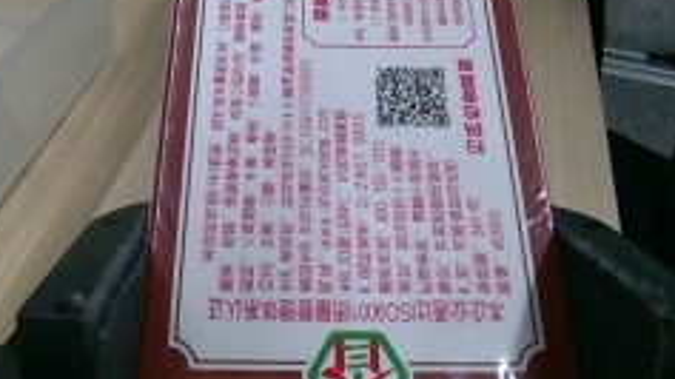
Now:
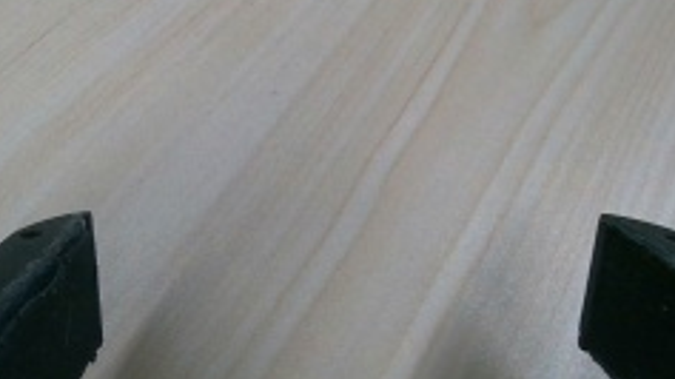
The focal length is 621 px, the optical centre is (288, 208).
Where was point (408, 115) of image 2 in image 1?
out of view
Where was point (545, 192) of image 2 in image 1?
out of view
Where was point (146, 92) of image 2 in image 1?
out of view
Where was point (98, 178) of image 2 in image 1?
out of view
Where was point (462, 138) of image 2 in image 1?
out of view
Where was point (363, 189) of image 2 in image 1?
out of view
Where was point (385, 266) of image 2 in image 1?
out of view
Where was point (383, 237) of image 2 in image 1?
out of view
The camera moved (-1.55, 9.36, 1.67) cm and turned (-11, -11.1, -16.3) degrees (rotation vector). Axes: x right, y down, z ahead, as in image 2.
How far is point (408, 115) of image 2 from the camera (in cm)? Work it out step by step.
Same point in image 1: out of view, so can't triangulate
Depth ~ 13.9 cm
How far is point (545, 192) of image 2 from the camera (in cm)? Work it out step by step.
Same point in image 1: out of view, so can't triangulate
Depth ~ 13.2 cm
